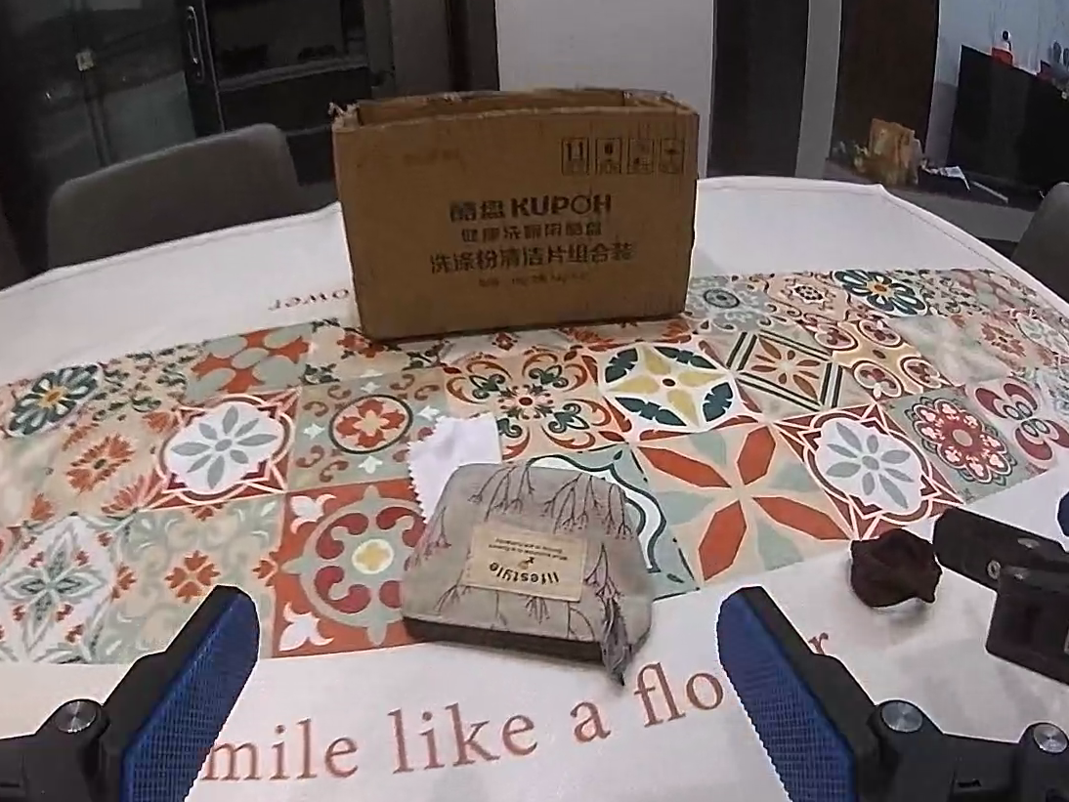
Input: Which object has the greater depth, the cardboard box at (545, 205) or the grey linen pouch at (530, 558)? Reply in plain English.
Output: Comparing how far the cardboard box at (545, 205) and the grey linen pouch at (530, 558) are from the camera, the farther is the cardboard box.
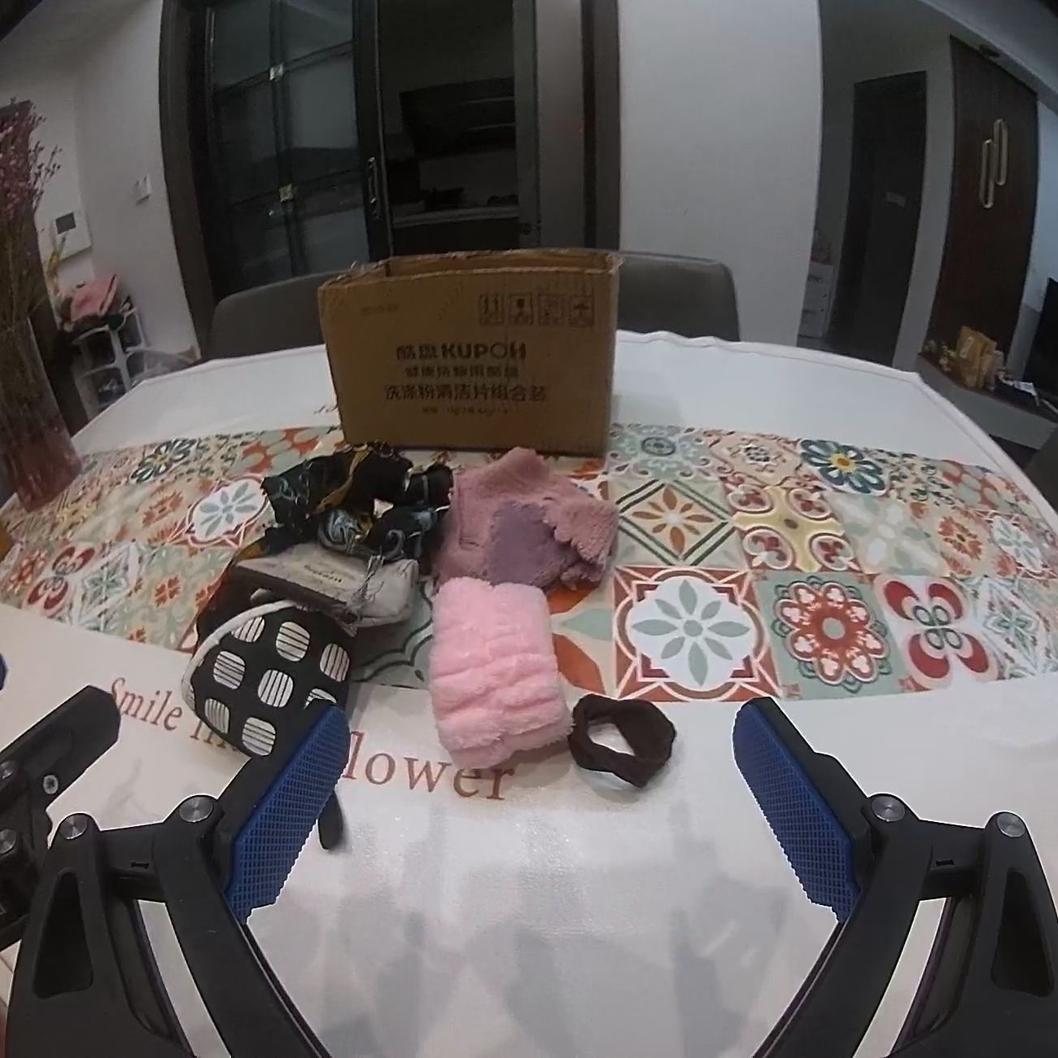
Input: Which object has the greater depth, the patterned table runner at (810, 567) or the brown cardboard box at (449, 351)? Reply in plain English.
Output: Comparing how far the patterned table runner at (810, 567) and the brown cardboard box at (449, 351) are from the camera, the farther is the brown cardboard box.
